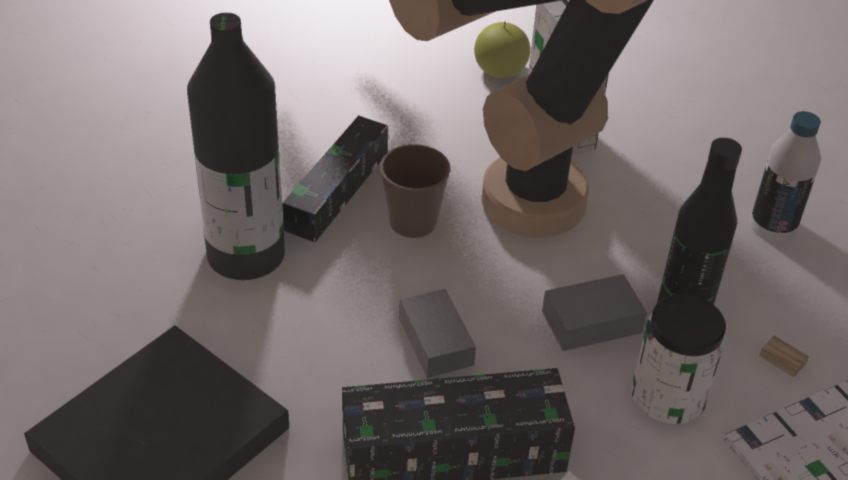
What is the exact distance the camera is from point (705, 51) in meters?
1.723

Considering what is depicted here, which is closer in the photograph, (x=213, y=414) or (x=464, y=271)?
(x=213, y=414)

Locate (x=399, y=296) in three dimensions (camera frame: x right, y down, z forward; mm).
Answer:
(-27, 62, 1367)

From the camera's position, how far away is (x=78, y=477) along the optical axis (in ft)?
3.760

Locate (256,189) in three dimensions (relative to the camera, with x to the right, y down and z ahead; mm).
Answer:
(-174, -52, 1291)

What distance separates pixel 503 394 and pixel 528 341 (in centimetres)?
15.3

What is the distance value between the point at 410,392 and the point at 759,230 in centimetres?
51.1

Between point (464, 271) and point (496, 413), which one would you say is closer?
point (496, 413)

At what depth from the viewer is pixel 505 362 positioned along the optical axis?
51.33 inches

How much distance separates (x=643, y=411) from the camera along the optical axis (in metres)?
1.255

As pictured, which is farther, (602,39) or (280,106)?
(280,106)

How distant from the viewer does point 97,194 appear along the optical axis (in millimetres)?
1468

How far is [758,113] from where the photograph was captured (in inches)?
64.04

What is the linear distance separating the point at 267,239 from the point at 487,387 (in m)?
0.314

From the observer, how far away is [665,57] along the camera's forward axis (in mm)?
1710

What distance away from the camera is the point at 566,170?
1.422 m

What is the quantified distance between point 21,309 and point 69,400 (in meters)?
0.171
